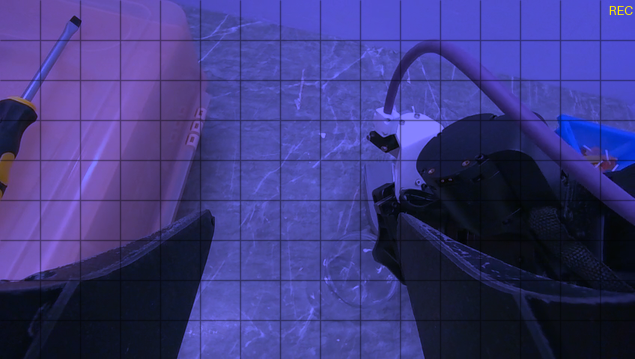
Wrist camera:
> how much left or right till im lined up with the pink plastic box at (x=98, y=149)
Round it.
0.16 m left, approximately.
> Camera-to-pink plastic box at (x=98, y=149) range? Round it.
Roughly 0.24 m from the viewpoint.
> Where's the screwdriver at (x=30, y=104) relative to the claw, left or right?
I'm going with left.
